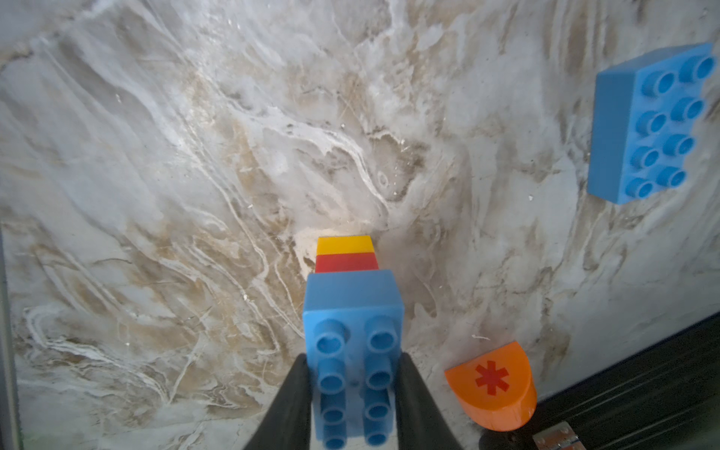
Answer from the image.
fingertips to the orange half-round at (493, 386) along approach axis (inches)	2
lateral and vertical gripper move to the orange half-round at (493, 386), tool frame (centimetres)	right 10, then down 10
